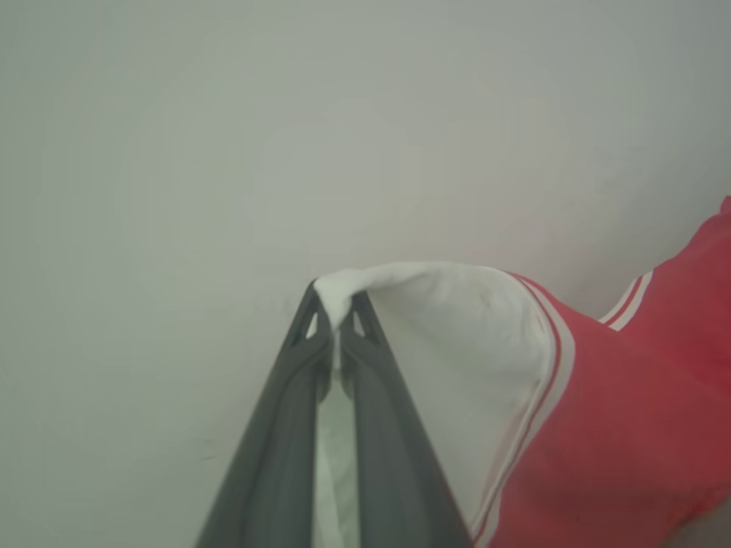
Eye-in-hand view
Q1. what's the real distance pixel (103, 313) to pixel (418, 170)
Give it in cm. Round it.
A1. 27

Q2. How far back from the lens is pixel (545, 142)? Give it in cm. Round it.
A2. 30

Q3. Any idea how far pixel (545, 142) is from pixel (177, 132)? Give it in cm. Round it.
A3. 29

